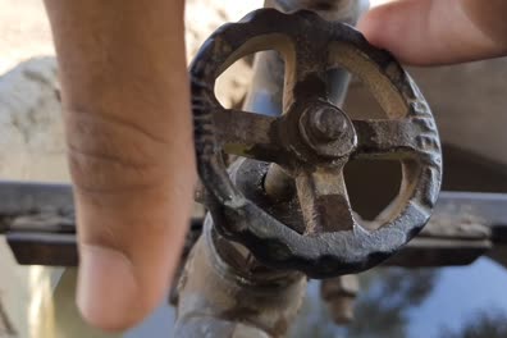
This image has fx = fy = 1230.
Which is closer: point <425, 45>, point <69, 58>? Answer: point <69, 58>
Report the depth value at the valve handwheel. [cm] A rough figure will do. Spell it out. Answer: twenty-four centimetres
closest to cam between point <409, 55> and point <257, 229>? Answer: point <257, 229>
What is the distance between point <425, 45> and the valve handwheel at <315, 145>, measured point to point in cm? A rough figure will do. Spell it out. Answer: four centimetres
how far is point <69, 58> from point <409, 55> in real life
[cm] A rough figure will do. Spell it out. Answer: ten centimetres
